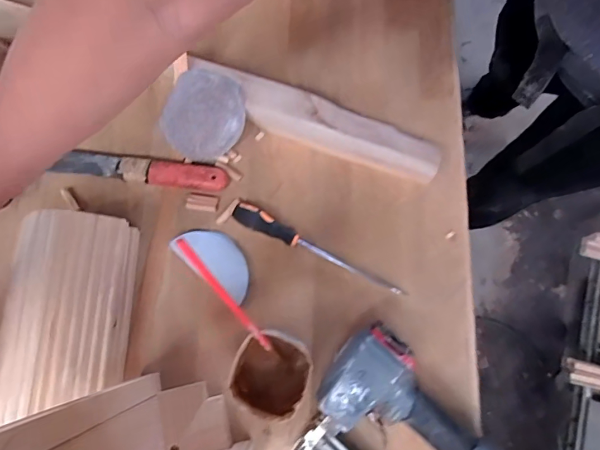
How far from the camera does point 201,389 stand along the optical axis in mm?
495

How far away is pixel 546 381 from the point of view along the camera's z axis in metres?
1.217

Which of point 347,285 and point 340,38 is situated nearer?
point 347,285

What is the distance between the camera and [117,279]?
0.473 meters

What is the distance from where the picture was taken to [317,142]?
534 mm

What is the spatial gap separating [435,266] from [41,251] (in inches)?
17.56

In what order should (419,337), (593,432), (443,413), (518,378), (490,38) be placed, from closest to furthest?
(443,413)
(419,337)
(593,432)
(518,378)
(490,38)

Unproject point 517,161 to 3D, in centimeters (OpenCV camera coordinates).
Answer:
(37.4, -11.0, 73.2)

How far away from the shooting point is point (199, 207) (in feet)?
1.759

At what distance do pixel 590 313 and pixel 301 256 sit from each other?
961mm

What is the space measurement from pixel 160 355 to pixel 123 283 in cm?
10.1

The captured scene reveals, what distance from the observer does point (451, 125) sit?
21.79 inches

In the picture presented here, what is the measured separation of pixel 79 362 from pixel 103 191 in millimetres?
223

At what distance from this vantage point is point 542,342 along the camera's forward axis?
47.77 inches

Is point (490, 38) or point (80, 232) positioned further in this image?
point (490, 38)

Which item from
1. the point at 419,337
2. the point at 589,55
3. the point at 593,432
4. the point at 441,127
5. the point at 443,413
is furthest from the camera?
the point at 593,432

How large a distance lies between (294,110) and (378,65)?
0.489 feet

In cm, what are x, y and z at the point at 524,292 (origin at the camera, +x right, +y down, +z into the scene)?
(64.6, 19.1, 124.8)

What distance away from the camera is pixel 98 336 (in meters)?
0.452

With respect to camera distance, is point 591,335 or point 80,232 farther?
point 591,335

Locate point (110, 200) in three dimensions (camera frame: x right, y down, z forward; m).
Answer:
(-0.253, -0.032, 0.544)

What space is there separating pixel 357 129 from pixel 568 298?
1.044 meters

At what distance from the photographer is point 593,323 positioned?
110.3cm
